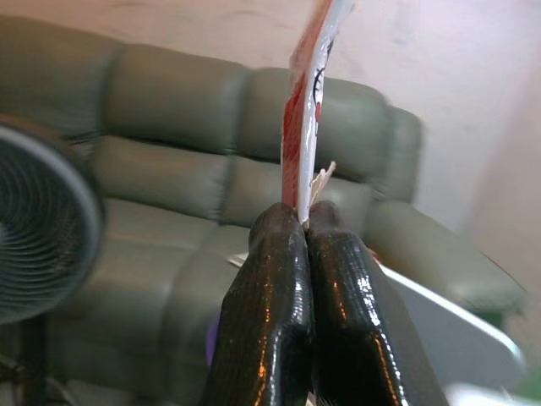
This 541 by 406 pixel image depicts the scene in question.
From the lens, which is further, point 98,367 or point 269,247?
point 98,367

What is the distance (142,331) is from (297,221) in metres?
0.830

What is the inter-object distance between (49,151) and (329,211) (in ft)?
1.383

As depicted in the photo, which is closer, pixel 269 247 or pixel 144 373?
pixel 269 247

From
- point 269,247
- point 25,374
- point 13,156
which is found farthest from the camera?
point 25,374

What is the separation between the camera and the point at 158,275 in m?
0.826

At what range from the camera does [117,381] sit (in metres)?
0.862

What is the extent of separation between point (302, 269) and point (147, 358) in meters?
0.894

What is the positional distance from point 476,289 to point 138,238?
2.844 feet

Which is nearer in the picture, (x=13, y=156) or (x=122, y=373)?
(x=13, y=156)

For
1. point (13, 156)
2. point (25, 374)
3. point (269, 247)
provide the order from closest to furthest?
point (269, 247) < point (13, 156) < point (25, 374)

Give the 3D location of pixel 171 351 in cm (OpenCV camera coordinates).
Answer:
(-23.3, 36.1, 80.2)

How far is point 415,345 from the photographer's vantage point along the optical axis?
0.186ft

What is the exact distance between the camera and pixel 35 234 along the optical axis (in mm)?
422

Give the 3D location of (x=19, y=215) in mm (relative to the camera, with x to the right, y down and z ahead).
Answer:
(-301, 21, 409)

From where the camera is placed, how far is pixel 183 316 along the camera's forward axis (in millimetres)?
788

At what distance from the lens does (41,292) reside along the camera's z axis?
0.444 meters

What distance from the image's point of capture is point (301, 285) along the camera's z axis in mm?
61

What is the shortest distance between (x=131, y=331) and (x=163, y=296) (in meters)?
0.108

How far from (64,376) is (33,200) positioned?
0.687 meters

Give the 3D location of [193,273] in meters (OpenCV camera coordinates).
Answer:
(-0.192, 0.188, 0.849)

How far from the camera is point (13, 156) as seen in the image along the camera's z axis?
15.24 inches

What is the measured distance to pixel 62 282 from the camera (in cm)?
44.8
